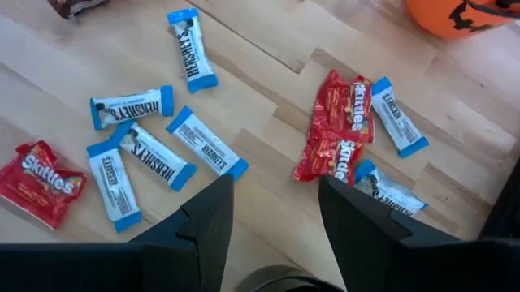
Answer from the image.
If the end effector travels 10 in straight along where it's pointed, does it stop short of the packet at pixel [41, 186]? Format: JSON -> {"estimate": false}
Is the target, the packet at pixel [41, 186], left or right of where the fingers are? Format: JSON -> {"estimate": "left"}
